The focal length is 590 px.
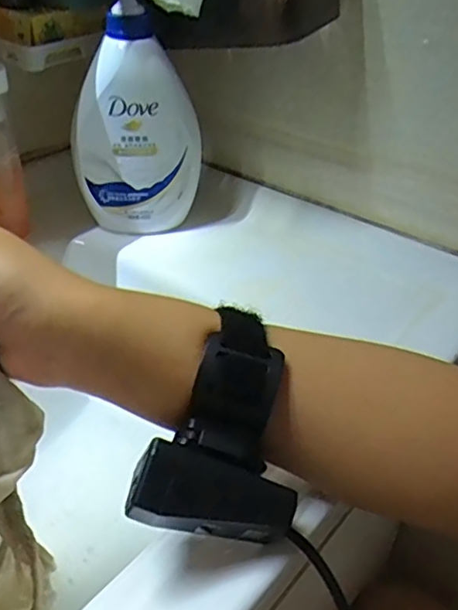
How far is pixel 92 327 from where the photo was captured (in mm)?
256

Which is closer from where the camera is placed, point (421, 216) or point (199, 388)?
point (199, 388)

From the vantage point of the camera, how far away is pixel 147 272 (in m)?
0.527

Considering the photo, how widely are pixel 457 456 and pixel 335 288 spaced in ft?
0.854

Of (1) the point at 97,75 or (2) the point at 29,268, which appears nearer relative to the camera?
(2) the point at 29,268

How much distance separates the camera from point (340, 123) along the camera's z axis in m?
0.531

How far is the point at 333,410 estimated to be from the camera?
26.9cm

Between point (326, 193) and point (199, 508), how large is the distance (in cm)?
38.5

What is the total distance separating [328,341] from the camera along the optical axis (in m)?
0.294

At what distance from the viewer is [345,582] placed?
24.81 inches

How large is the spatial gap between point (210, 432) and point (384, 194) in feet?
1.130

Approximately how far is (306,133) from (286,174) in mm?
48

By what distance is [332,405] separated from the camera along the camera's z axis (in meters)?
0.269

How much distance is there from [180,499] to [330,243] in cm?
33.0

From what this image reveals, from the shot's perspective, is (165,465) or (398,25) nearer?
(165,465)

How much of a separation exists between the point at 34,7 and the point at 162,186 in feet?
0.623

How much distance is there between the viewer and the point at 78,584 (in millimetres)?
386

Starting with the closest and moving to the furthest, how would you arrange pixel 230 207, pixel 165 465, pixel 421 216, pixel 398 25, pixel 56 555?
1. pixel 165 465
2. pixel 56 555
3. pixel 398 25
4. pixel 421 216
5. pixel 230 207

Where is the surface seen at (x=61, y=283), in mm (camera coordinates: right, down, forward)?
(-74, -10, 261)

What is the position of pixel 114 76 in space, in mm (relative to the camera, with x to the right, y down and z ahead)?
(-93, -185, 476)

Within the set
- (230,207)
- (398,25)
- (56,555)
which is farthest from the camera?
(230,207)

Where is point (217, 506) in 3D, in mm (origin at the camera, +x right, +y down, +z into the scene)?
(-5, 87, 257)

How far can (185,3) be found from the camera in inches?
17.09
